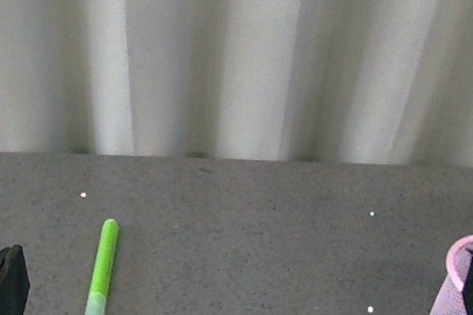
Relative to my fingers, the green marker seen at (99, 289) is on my left.
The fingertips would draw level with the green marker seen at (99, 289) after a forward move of 26cm.
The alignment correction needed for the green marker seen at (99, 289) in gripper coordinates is 9cm left and 26cm down.
